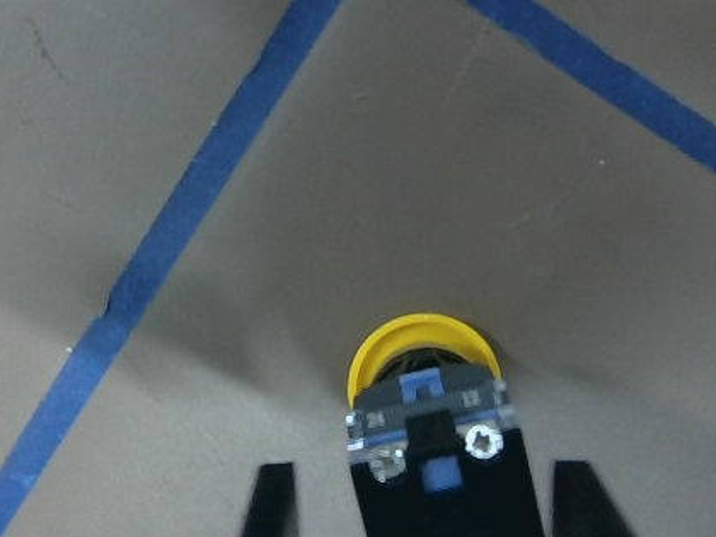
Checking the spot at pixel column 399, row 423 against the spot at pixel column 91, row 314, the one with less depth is the spot at pixel column 399, row 423.
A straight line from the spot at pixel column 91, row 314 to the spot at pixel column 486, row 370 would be 10.5 cm long.
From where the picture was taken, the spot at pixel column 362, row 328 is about 20.6 cm away.
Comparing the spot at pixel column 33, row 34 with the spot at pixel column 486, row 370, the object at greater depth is the spot at pixel column 33, row 34.
